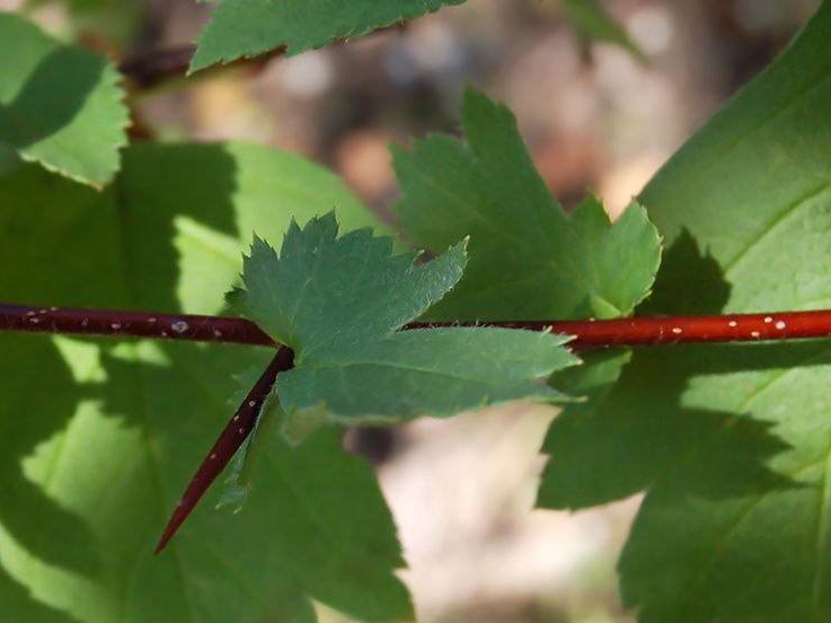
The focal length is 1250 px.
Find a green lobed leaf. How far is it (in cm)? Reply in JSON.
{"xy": [125, 457], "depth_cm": 11.8}
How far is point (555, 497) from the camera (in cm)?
9.8
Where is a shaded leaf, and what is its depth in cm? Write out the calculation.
Pixel: (518, 228)
Endpoints: (394, 149), (635, 305)
Apparent size = sqrt((635 - 394)^2 + (305 - 149)^2) = 287 px
Physical size: about 2.1 cm
Depth = focal length * physical size / apparent size = 1250 * 2.1 / 287 = 9.1 cm
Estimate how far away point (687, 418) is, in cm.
9.6
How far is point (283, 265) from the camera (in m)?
0.079
